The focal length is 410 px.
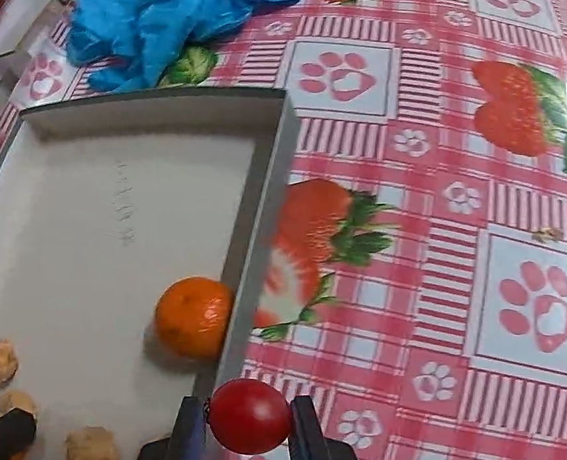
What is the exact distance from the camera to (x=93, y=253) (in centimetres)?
23.0

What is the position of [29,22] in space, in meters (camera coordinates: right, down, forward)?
(-0.928, -0.868, 1.199)

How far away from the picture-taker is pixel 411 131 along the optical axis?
22.1cm

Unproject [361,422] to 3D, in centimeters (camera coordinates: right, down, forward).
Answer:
(3.7, 8.7, 16.9)

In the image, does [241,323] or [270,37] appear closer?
[241,323]

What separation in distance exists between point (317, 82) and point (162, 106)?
97 mm

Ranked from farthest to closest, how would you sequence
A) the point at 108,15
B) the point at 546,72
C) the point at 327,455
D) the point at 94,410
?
the point at 108,15 → the point at 546,72 → the point at 94,410 → the point at 327,455

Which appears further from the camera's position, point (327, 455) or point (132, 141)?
point (132, 141)

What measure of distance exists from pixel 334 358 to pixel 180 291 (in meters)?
0.078

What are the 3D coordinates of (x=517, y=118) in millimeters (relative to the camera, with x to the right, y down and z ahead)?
(142, -74, 212)

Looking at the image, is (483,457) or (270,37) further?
(270,37)

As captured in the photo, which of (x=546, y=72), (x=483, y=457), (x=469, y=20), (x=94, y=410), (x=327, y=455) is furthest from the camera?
(x=469, y=20)

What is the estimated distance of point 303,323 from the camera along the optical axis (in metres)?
0.193

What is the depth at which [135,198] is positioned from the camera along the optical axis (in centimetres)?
23.7

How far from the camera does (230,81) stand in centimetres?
26.3

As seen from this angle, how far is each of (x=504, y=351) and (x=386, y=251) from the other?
0.251 feet

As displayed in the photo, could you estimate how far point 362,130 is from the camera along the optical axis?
0.747 ft

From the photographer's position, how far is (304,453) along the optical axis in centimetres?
8.5

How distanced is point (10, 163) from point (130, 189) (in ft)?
0.377

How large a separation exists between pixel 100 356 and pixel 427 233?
0.189 meters

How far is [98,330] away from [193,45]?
22.1 cm

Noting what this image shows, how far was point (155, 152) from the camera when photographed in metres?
0.247

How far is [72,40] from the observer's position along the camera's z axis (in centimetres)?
30.2
